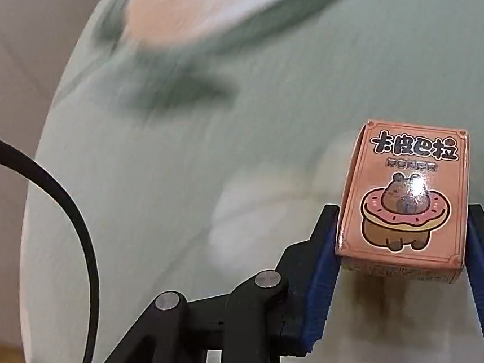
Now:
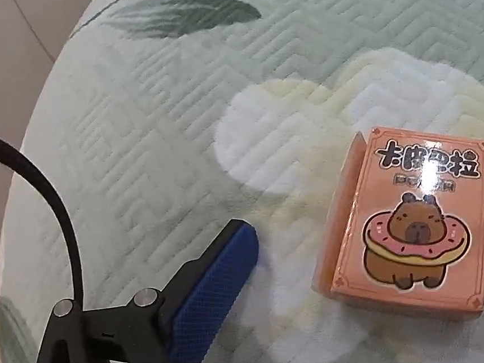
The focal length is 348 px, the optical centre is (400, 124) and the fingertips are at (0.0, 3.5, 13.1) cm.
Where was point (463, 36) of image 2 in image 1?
[437, 112]
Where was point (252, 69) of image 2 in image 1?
[234, 159]
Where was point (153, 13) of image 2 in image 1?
[133, 86]
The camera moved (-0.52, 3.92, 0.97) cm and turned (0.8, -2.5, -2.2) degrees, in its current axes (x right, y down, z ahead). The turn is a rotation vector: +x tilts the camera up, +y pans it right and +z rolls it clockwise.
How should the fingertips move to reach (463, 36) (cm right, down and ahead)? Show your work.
In image 1: (437, 112)
Lens distortion: small
Without the rotation = (437, 112) rotated by (-0.8, 2.5, 2.2) degrees = (453, 119)
Disparity in y = 119 - 36 = 83 px
Pixels from centre = 119 - 124 = -5 px
Depth = (focal length * move down - pixels from centre * move ahead) / disparity = (348 * 3.92 - (-5) * 0.97) / 83 = (1364.16 - (-4.85)) / 83 = 1369.01 / 83 = 16.5 cm
Right of the camera ~ 3.1 cm
Down from the camera ~ -4.3 cm
From the fingertips = (right, down, depth) - fingertips = (3.1, -4.3, 16.5) - (0.0, 3.5, 13.1) = (3.1, -7.8, 3.4) cm
Between the fingers? no
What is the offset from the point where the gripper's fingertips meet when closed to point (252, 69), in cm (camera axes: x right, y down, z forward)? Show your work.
In image 1: (234, 159)
Lens distortion: too large to triangulate
Estimated depth ~ 13.9 cm
Right of the camera ~ -6.4 cm
Down from the camera ~ -2.4 cm
From the fingertips = (right, down, depth) - fingertips = (-6.4, -2.4, 13.9) - (0.0, 3.5, 13.1) = (-6.4, -5.9, 0.8) cm
Between the fingers? no
